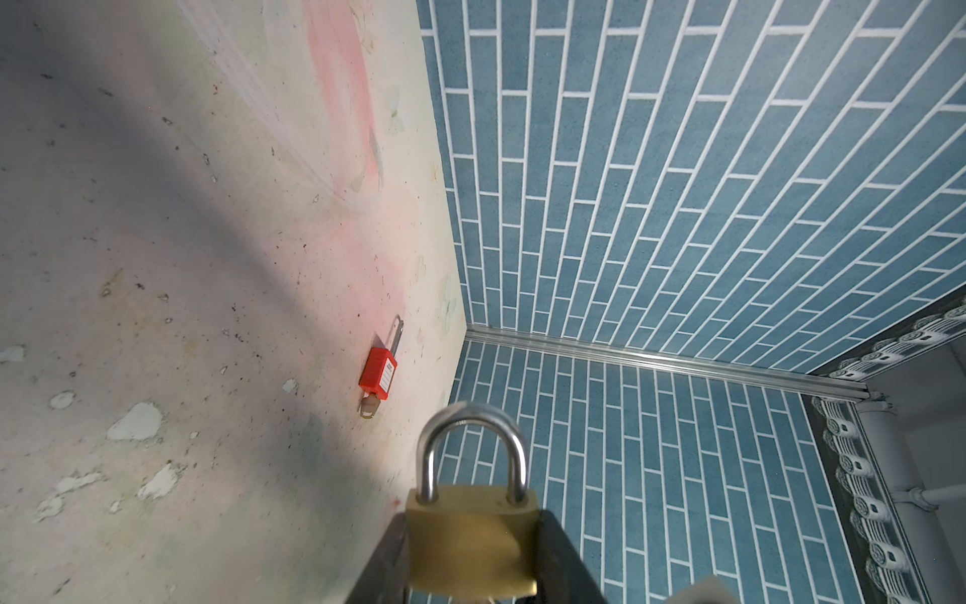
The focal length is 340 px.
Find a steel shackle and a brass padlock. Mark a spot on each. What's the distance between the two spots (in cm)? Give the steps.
Steel shackle: at (461, 413), depth ≈ 8.3 cm
Brass padlock: at (471, 525), depth ≈ 8.5 cm
Gap in the image plane ≈ 2.6 cm
Depth gap = 8.5 - 8.3 = 0.2 cm
Total distance = sqrt(gap in the image plane^2 + depth gap^2) = sqrt(2.6^2 + 0.2^2) = 2.6 cm
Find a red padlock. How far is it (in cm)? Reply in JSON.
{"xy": [380, 363], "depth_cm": 37.7}
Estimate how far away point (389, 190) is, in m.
0.377
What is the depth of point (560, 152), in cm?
51.3
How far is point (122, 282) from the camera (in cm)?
14.9
